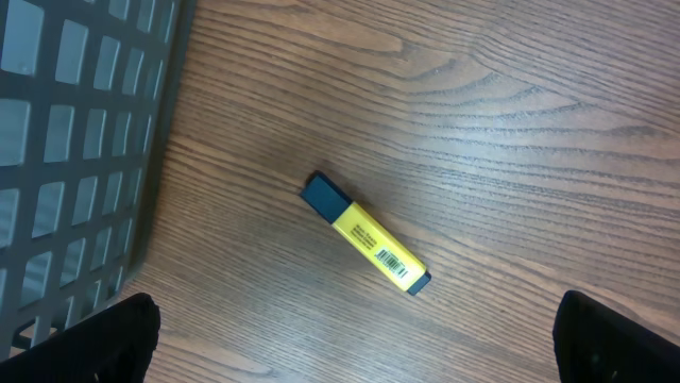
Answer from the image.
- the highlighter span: 115 mm
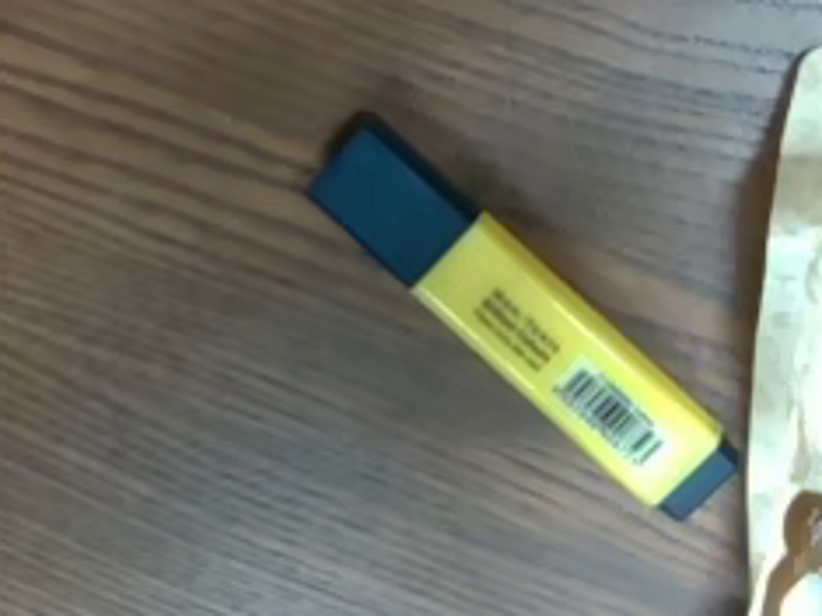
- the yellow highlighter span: 114 mm
